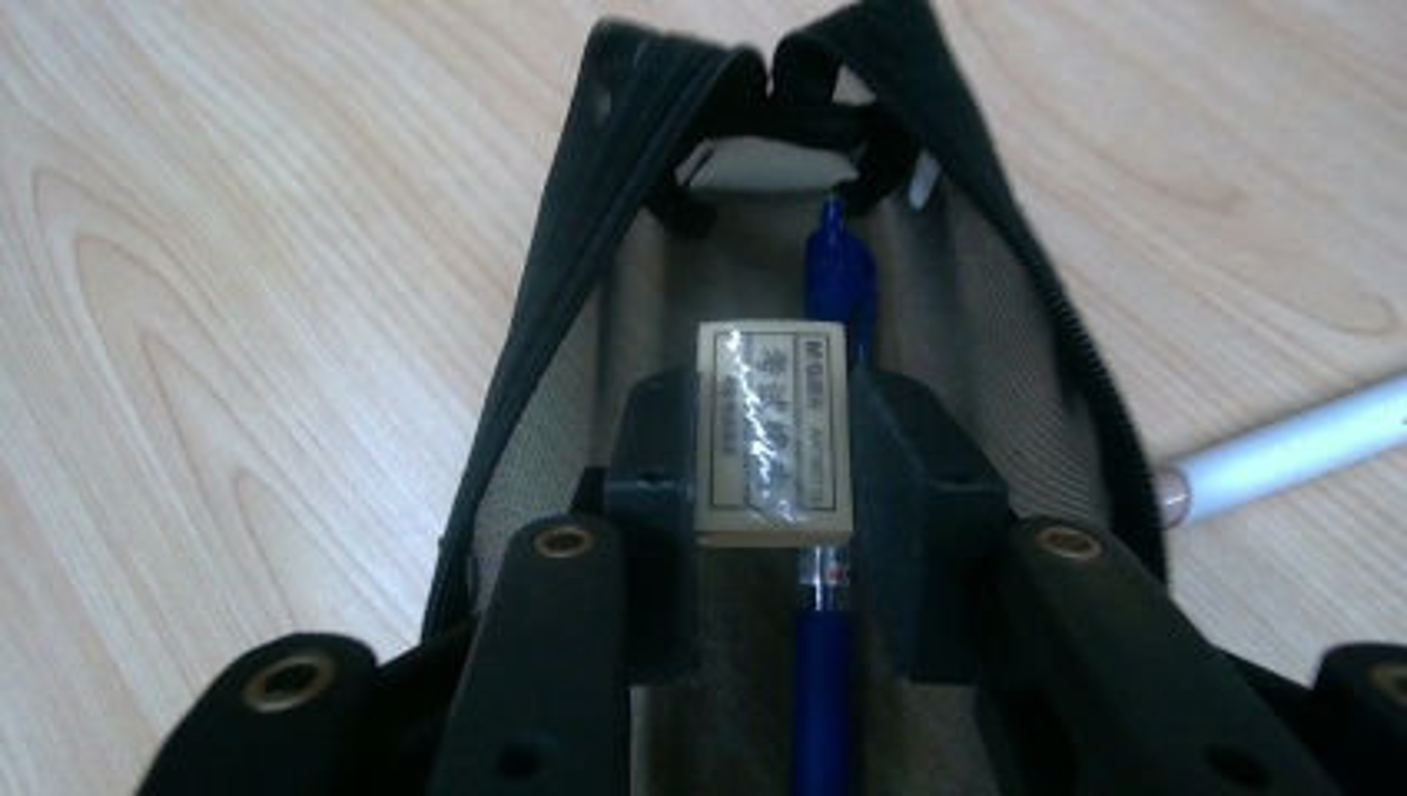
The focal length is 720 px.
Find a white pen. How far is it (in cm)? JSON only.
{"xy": [1282, 449], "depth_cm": 14.6}
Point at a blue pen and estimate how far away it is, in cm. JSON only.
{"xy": [831, 273], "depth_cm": 16.8}
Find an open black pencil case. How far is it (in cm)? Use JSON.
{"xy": [549, 333], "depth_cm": 9.9}
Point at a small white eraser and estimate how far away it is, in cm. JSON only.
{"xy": [771, 436], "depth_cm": 10.8}
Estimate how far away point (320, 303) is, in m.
0.19
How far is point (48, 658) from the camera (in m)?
0.17
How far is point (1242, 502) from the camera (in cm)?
14.8
